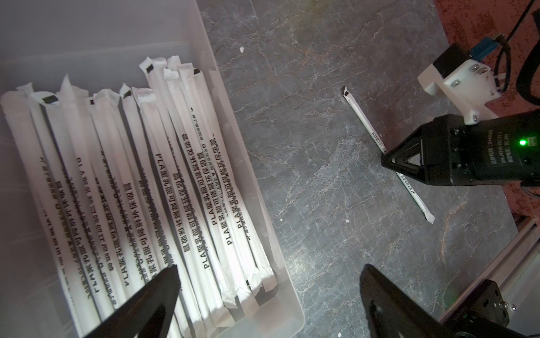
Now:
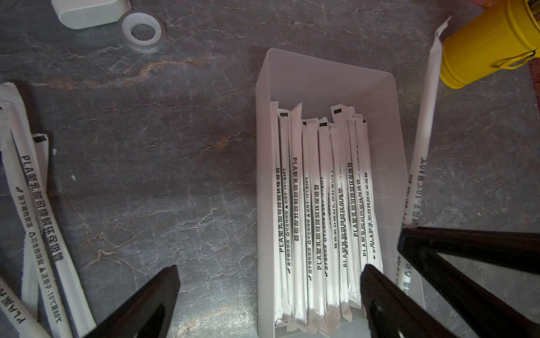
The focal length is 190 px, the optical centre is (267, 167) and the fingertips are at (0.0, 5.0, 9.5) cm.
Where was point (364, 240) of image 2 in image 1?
[226, 224]
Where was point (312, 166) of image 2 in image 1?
[120, 158]
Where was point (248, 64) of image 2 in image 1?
out of view
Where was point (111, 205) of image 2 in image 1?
out of view
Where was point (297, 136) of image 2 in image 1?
[76, 126]
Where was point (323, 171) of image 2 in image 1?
[142, 159]
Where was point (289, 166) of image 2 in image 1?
[76, 172]
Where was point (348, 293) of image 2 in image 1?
[220, 295]
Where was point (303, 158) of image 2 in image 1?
[103, 151]
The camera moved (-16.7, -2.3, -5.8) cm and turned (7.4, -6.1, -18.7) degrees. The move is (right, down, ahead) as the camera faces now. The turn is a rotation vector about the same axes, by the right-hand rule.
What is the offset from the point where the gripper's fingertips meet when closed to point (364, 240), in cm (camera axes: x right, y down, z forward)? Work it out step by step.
Match in image 1: (226, 224)
Lens distortion: small
With the camera's turn undone = (226, 224) rotated by (-7.4, 6.1, 18.7) degrees = (225, 236)
Shift in x = 225 - 364 = -139 px
Pixels from centre = 225 - 267 = -42 px
Depth = (focal length * move right - pixels from centre * move ahead) / shift = (190 * (-16.7) - (-42) * (-5.8)) / (-139) = (-3173 - 243.6) / (-139) = -3416.6 / (-139) = 24.6 cm
Right of the camera ~ 12.7 cm
Down from the camera ~ 8.8 cm
Offset = (right, down, depth) - fingertips = (12.7, 8.8, 24.6) - (0.0, 5.0, 9.5) = (12.7, 3.8, 15.1) cm
Between the fingers? no
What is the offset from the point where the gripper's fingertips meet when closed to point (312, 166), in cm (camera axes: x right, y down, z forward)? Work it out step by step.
Match in image 1: (120, 158)
Lens distortion: small
With the camera's turn undone = (120, 158) rotated by (-7.4, 6.1, 18.7) degrees = (157, 142)
Shift in x = 157 - 312 = -155 px
Pixels from centre = 157 - 267 = -110 px
Depth = (focal length * move right - pixels from centre * move ahead) / shift = (190 * (-16.7) - (-110) * (-5.8)) / (-155) = (-3173 - 638) / (-155) = -3811 / (-155) = 24.6 cm
Right of the camera = (x - centre x) * depth / focal length = (312 - 267) * 24.6 / 190 = 5.8 cm
Down from the camera = (y - centre y) * depth / focal length = (166 - 167) * 24.6 / 190 = -0.1 cm
Offset = (right, down, depth) - fingertips = (5.8, -0.1, 24.6) - (0.0, 5.0, 9.5) = (5.8, -5.1, 15.1) cm
Between the fingers? no
